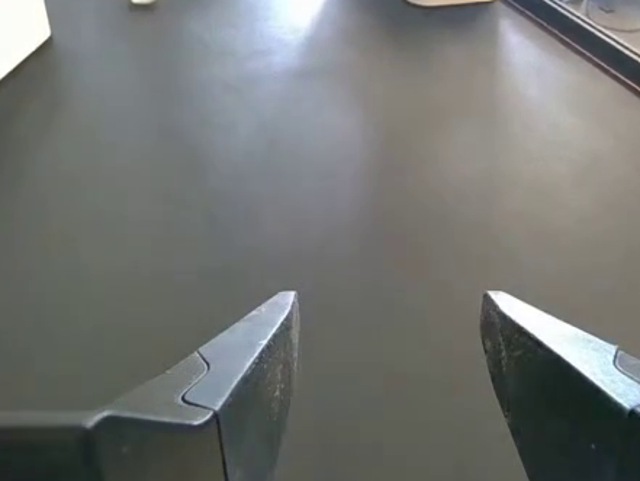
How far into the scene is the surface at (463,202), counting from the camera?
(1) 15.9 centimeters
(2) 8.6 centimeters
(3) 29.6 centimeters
3
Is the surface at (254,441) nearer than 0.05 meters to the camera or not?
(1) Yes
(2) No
2
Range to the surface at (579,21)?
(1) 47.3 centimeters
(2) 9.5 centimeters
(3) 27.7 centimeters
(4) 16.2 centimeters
1
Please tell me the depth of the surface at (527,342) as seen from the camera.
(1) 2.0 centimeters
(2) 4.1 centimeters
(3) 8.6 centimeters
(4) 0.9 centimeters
3
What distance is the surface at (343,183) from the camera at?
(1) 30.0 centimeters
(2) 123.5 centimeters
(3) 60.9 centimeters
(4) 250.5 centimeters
1
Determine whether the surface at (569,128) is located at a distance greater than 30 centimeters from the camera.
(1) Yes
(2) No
1
